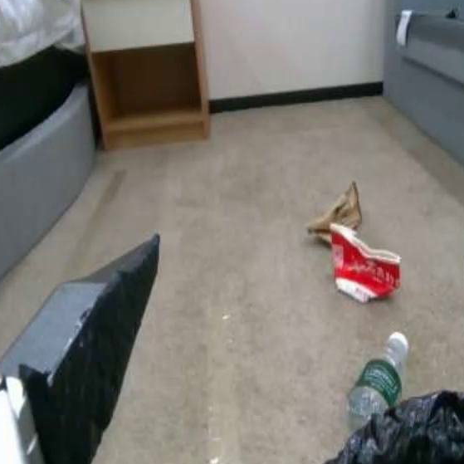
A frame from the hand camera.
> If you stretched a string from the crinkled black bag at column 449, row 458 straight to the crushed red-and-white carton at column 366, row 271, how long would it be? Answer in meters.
about 0.606m
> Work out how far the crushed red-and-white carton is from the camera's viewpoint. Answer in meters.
about 0.790m
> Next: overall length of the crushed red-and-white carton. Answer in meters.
about 0.148m
